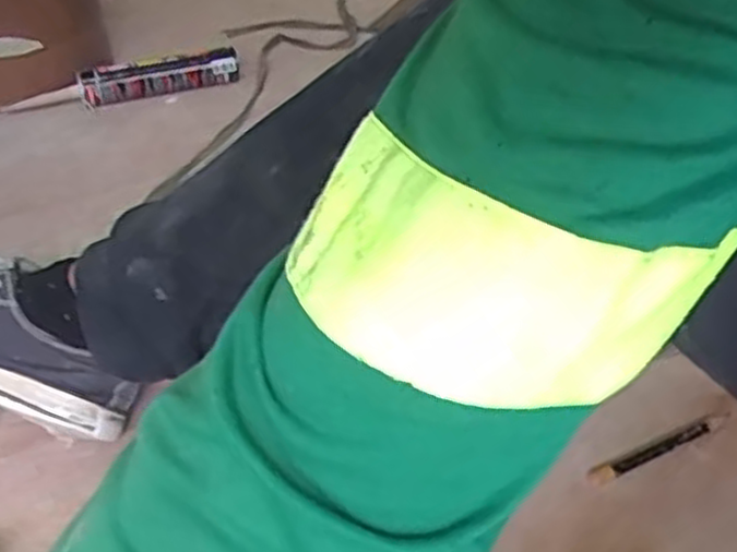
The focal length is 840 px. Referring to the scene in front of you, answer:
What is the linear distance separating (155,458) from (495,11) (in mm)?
147

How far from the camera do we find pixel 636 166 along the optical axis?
0.19 meters

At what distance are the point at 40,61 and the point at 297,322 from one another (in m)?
1.02

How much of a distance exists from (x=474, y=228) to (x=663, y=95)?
4.9 cm

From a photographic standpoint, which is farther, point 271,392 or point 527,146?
point 271,392

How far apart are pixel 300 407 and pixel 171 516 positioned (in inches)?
1.90

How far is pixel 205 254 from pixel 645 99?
0.39 metres

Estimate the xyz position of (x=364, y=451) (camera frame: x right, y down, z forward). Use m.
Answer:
(-0.001, 0.044, 0.210)

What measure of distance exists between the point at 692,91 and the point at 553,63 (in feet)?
0.10

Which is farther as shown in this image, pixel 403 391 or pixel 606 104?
pixel 403 391

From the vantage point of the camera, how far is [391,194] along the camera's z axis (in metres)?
0.21

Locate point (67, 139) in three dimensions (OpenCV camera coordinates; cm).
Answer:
(-36.8, -16.7, 102.3)

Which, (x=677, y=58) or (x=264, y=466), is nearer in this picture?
(x=677, y=58)

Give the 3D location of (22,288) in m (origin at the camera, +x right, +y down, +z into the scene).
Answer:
(-0.245, 0.009, 0.592)

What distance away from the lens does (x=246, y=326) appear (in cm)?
23.1

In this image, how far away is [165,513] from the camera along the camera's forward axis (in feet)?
0.74

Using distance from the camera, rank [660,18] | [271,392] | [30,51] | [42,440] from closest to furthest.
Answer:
[660,18], [271,392], [42,440], [30,51]

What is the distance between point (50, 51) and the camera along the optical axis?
111.6cm

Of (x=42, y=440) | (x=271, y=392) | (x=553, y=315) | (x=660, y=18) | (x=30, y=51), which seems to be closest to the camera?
(x=660, y=18)

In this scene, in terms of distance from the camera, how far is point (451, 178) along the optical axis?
0.634 feet

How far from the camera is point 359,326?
20.3 centimetres

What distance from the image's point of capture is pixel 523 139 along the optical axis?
0.18 m

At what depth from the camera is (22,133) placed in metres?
1.02
